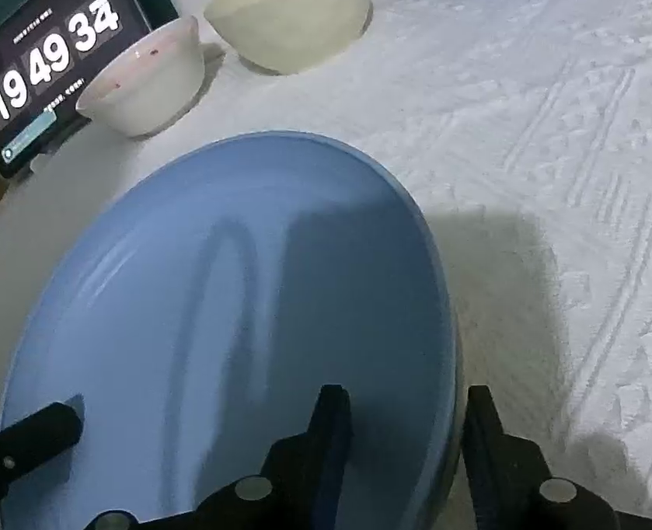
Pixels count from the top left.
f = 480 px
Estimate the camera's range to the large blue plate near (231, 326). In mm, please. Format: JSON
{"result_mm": 170}
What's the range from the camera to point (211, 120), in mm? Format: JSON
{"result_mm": 326}
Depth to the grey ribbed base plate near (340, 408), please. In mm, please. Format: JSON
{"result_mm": null}
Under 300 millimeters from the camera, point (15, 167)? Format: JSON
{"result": false}
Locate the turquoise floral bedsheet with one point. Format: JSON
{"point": null}
